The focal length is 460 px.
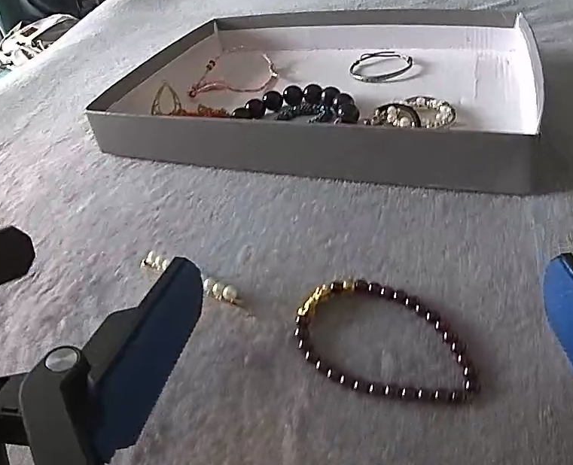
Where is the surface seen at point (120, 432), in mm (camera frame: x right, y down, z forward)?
(-31, 38, 76)

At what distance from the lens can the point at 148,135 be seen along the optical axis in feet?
0.94

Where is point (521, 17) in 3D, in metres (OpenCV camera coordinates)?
(0.180, -0.163, 0.297)

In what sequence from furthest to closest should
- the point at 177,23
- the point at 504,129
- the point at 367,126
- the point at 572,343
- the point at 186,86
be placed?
the point at 177,23, the point at 186,86, the point at 504,129, the point at 367,126, the point at 572,343

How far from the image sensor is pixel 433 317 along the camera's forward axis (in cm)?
17.1

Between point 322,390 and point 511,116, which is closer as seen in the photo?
point 322,390

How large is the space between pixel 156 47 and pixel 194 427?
1.514 ft

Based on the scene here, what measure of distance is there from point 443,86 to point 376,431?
0.814ft

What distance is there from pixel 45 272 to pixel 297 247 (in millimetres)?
145

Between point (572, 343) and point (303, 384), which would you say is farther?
point (303, 384)

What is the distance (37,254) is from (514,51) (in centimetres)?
37.8

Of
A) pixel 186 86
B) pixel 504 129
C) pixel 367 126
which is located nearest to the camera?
pixel 367 126

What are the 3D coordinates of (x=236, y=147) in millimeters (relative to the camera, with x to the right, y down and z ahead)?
(-29, -48, 261)

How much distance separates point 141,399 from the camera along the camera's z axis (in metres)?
0.09

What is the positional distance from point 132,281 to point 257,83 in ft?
0.69

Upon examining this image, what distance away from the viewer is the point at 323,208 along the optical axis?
23.7cm

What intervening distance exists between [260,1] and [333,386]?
55.4 cm

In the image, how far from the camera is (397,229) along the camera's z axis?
0.706ft

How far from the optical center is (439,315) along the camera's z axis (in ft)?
0.56

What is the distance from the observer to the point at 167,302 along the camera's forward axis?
4.06 inches

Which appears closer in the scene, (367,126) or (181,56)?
(367,126)

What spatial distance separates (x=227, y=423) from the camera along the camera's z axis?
158 millimetres

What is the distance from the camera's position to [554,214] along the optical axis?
19.6 centimetres
